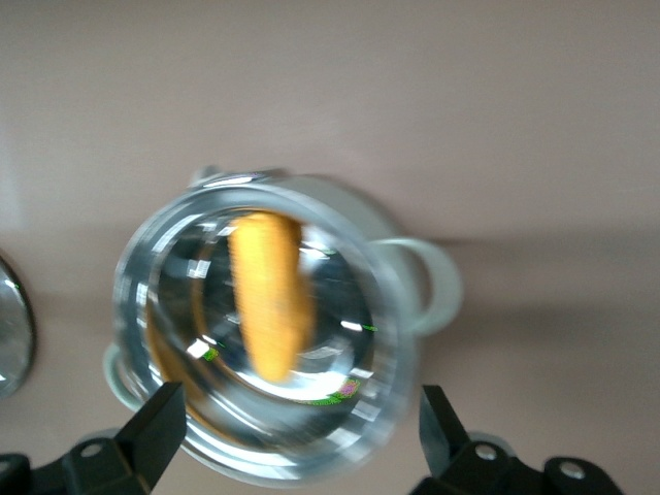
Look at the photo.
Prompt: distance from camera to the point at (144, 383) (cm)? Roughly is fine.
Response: 33 cm.

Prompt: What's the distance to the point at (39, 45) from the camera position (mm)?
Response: 455 mm.

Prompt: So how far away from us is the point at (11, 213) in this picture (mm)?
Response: 506 mm.

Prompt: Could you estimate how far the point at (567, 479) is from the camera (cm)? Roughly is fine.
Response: 9 cm.

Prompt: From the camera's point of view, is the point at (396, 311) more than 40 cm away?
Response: No.

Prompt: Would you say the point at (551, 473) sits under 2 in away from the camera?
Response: No.

